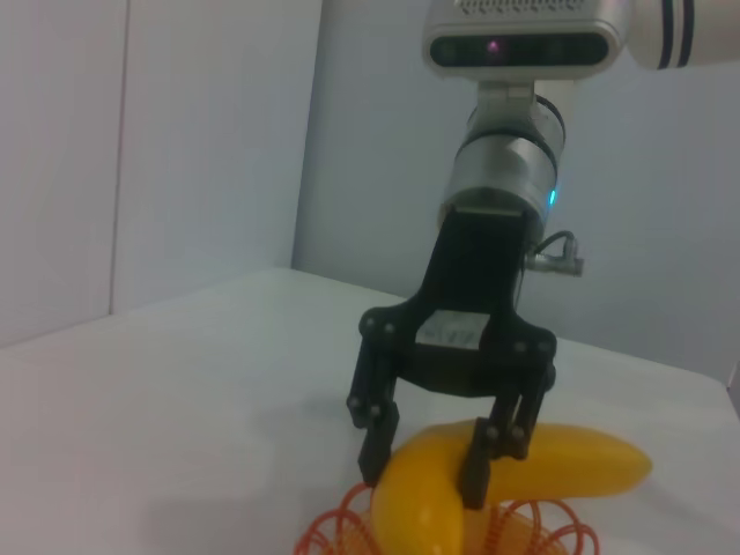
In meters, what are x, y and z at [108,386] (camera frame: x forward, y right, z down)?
(0.527, -0.189, 0.079)

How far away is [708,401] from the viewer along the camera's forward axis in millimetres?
713

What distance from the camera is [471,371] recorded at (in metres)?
0.34

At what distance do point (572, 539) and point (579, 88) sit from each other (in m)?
0.56

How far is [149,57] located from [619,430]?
1.726ft

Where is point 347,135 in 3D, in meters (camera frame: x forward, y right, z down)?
(0.930, -0.020, -0.192)

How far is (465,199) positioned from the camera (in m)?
0.40

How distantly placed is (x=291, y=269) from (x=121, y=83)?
1.314 feet

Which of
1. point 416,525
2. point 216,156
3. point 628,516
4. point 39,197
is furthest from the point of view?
point 216,156

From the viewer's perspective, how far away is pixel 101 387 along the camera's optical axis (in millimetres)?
525

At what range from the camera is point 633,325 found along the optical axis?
0.84 meters

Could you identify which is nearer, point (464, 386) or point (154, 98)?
point (464, 386)

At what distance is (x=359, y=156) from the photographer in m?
0.93

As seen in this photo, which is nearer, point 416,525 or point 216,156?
point 416,525

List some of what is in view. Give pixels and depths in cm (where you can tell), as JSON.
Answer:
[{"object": "banana", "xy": [578, 458]}, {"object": "basket", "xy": [545, 534], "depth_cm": 36.6}]

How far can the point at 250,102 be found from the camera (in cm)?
80.2

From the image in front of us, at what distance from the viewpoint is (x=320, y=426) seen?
51.9cm

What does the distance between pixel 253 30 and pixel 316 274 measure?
330 mm
